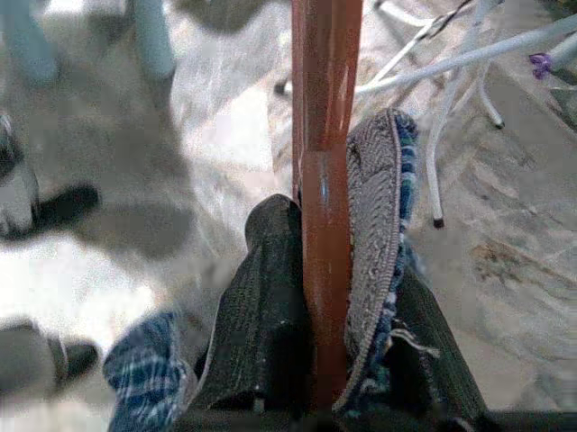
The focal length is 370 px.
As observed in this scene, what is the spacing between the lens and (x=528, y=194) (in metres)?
1.18

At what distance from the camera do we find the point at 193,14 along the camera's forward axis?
3.300 feet

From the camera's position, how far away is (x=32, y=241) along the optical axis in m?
0.73

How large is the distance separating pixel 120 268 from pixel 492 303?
3.145 feet

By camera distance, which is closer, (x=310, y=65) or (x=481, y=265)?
(x=310, y=65)

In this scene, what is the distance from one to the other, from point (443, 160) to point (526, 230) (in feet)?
1.12

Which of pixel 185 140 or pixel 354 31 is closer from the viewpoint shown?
pixel 354 31

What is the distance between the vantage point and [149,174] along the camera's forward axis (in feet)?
2.74

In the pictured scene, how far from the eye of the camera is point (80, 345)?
0.68 m

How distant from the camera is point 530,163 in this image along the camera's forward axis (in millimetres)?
1226

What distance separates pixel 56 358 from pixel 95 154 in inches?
20.36

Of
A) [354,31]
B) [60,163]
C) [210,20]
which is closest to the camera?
[354,31]

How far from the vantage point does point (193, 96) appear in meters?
0.93

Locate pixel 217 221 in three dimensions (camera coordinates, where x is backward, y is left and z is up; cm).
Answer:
(-84.7, 16.3, -2.3)

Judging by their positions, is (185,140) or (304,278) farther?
(185,140)

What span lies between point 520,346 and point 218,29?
1.21m

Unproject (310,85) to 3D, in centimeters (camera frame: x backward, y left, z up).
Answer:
(-6.4, -0.4, 2.2)

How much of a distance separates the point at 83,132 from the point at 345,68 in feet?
2.98

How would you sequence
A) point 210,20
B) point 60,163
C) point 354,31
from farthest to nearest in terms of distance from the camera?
1. point 210,20
2. point 60,163
3. point 354,31

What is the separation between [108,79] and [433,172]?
0.86m

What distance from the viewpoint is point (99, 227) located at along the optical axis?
0.77 meters

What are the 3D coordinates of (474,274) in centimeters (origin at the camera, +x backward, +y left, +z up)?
(-101.9, -52.3, -17.4)

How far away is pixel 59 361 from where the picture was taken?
1.435ft
